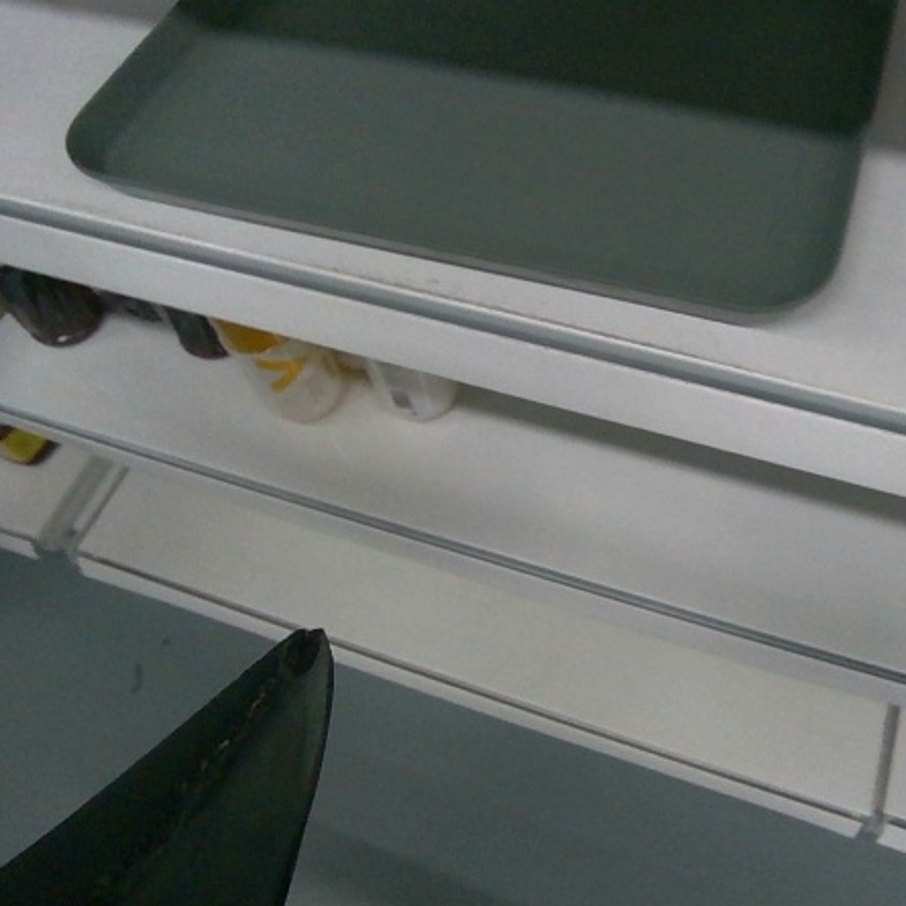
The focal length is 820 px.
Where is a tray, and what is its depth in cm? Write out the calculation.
Position in the image: (507, 117)
Opposite edges: (68, 142), (862, 142)
Size in the image = 862 - 68 = 794 px
Real size ≈ 36.3 cm
Depth = focal length * real size / size in the image = 820 * 36.3 / 794 = 37.5 cm
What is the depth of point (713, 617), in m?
0.54
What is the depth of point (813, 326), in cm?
31.4
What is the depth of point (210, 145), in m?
0.38
